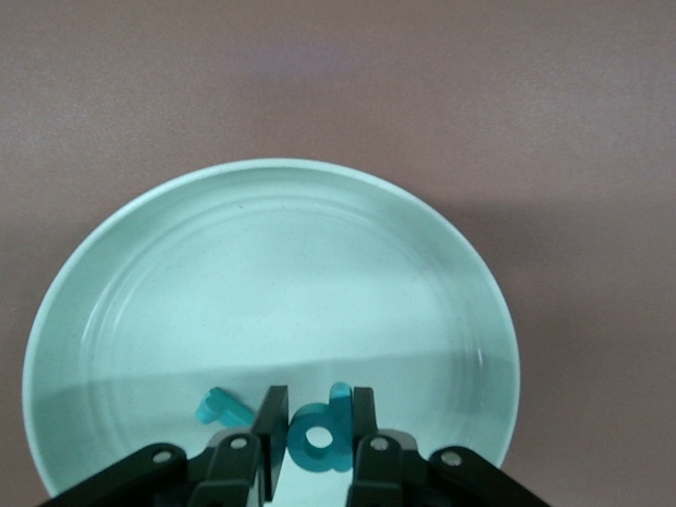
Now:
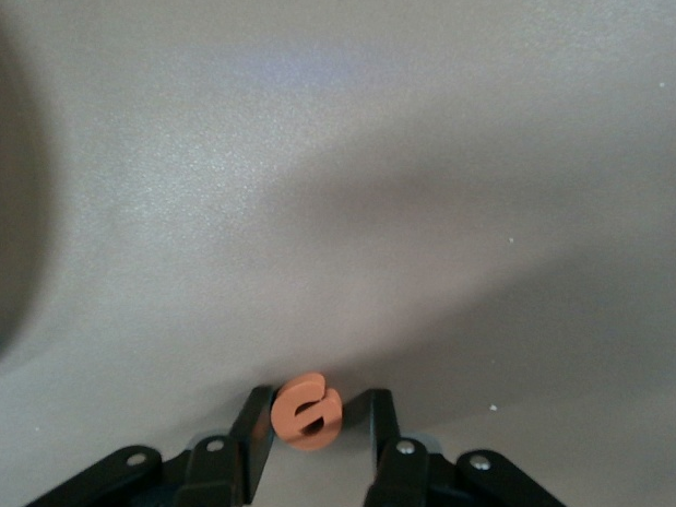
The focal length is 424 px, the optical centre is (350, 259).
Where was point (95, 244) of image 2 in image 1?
out of view
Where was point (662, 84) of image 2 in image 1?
out of view
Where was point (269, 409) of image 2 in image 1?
on the gripper
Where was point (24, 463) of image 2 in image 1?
out of view
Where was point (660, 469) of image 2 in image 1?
out of view
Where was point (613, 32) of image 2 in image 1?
out of view
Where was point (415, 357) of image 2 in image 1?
out of view
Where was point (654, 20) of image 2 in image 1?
out of view
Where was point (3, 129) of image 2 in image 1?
out of view
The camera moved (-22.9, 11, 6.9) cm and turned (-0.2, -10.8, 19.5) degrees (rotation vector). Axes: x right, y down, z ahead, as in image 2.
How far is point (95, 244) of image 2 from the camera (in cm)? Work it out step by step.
Match in image 1: out of view, so can't triangulate
Depth by eye ≈ 14.7 cm
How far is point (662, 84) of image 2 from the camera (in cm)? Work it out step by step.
Match in image 1: out of view, so can't triangulate
Depth by eye ≈ 13.3 cm
